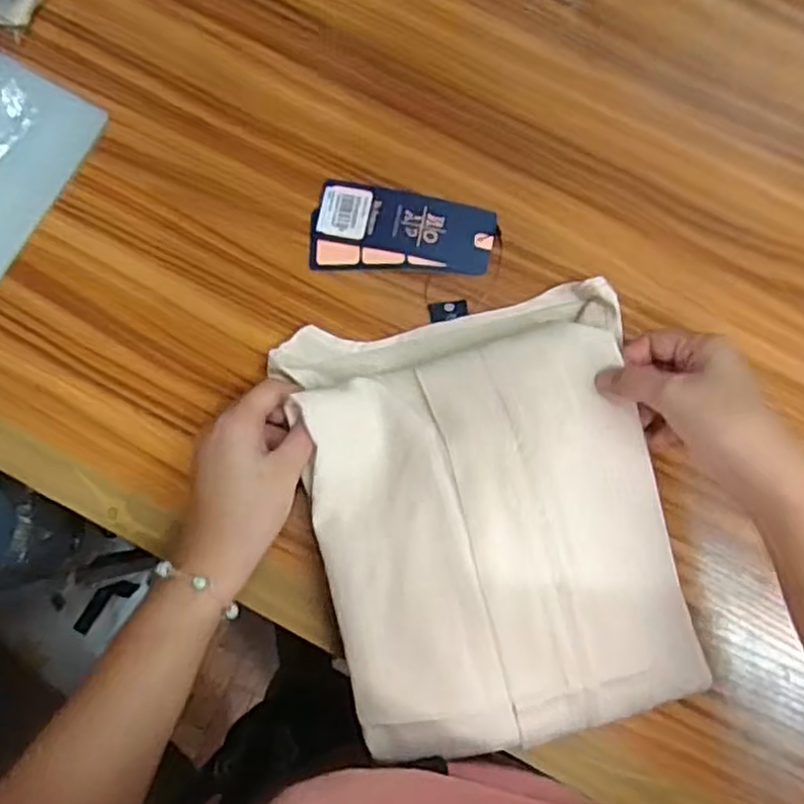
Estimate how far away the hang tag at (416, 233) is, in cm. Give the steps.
Edge pixels: (310, 225), (500, 231)
Actual span ≈ 12.8 cm
Apparent span = √((500 - 310)² + (231 - 225)²) = 190 px
Focal length ≈ 740 px
Depth = focal length · actual span / apparent span = 740 · 12.8 / 190 = 49.9 cm
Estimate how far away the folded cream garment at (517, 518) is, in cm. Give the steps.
Edge pixels: (441, 323), (544, 743)
Actual span ≈ 26.2 cm
Apparent span = √((544 - 441)² + (743 - 323)²) = 432 px
Depth = focal length · actual span / apparent span = 740 · 26.2 / 432 = 44.9 cm
